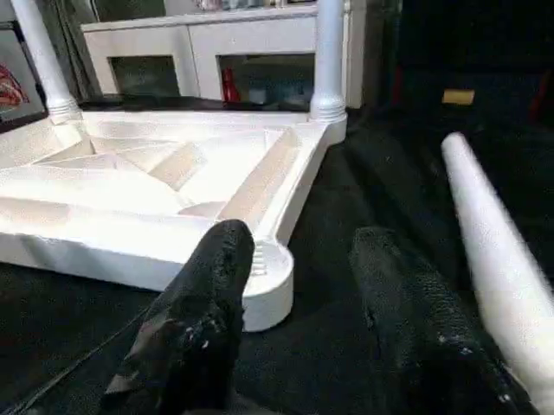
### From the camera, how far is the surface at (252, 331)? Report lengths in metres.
0.211 m

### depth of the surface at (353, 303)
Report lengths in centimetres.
22.2 cm

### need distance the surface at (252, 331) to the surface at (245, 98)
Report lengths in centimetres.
64.4 cm

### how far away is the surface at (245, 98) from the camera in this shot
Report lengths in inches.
30.0 in

